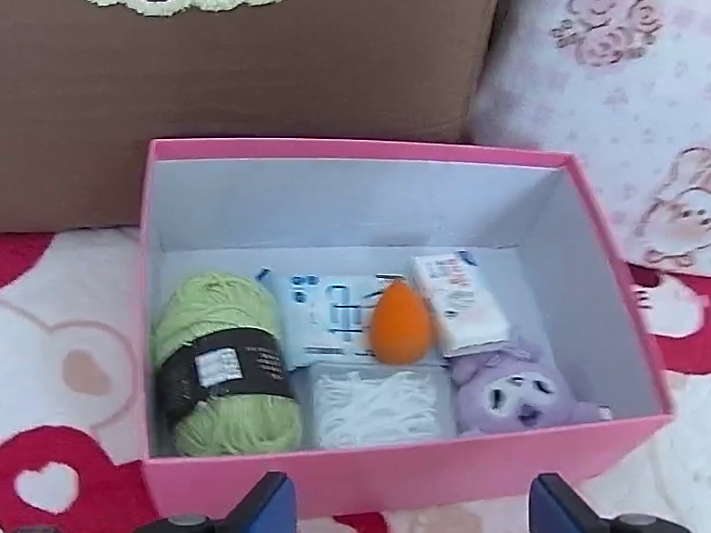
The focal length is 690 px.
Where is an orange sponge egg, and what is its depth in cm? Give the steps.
Location: (400, 321)
Edges: (383, 291), (415, 363)
Size in pixels = √((415 − 383)² + (363 − 291)²) = 79 px
True size ≈ 5.0 cm
Distance = focal length × true size ÷ size in pixels = 690 × 5.0 ÷ 79 = 43.7 cm
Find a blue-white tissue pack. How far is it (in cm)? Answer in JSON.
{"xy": [328, 310], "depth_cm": 45.2}
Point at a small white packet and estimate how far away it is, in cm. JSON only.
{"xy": [460, 300], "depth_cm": 45.6}
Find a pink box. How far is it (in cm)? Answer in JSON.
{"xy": [400, 488], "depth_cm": 37.7}
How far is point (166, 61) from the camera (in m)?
0.379
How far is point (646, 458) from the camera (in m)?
0.476
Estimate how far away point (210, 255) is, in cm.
48.5
